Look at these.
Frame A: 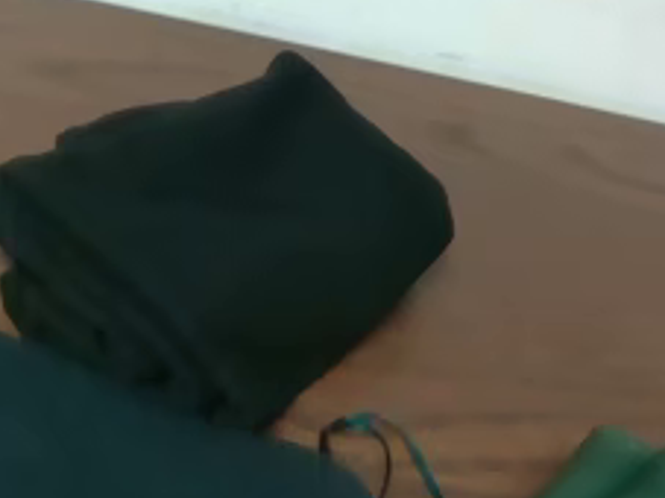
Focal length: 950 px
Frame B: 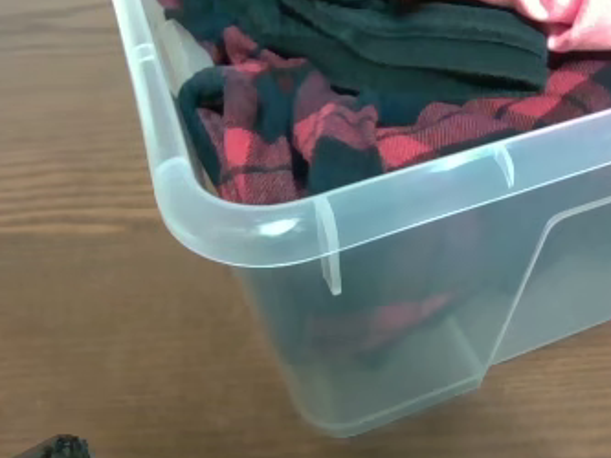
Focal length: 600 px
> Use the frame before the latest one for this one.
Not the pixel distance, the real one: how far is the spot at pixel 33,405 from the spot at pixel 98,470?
Approximately 3.6 cm
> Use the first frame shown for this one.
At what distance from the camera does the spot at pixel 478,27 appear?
Approximately 61.9 cm
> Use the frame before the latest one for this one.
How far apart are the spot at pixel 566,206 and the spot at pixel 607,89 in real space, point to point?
Approximately 15.4 cm
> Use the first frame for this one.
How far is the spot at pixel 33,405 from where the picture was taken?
Approximately 27.5 cm
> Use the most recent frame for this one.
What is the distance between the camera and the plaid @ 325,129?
Approximately 15.5 cm
